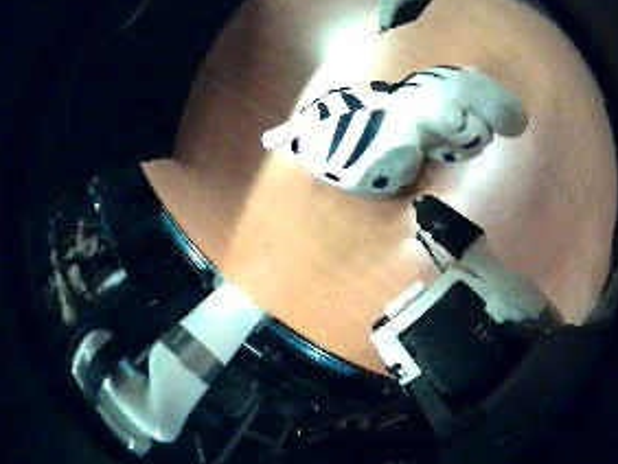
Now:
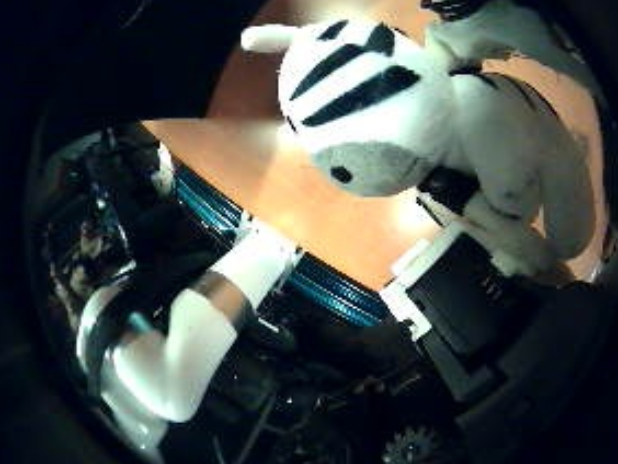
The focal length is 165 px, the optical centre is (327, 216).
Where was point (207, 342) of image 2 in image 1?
[182, 391]
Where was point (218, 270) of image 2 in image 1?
[187, 326]
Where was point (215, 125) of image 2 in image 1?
[179, 166]
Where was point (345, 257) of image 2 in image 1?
[317, 330]
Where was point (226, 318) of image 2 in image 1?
[197, 374]
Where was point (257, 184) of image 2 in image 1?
[221, 244]
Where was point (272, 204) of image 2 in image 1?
[238, 268]
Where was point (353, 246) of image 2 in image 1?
[326, 324]
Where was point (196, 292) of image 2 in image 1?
[168, 347]
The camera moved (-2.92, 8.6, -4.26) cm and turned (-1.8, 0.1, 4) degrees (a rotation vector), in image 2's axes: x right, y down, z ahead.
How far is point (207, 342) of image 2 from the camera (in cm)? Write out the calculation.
In image 1: (182, 391)
Lens distortion: too large to triangulate
Depth by eye ≈ 13.3 cm
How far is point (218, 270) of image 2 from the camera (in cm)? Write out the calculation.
In image 1: (187, 326)
Lens distortion: too large to triangulate
Depth by eye ≈ 20.4 cm
